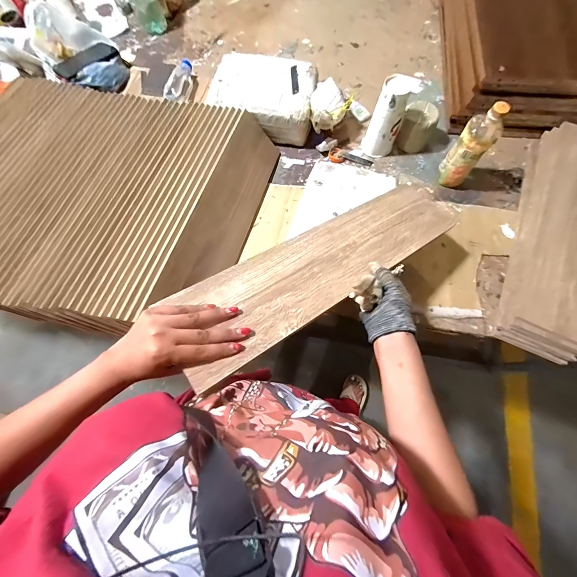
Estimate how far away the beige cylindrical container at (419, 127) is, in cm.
71.8
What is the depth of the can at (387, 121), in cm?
68.5
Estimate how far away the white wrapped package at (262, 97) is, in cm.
75.1
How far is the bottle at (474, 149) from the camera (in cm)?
61.9
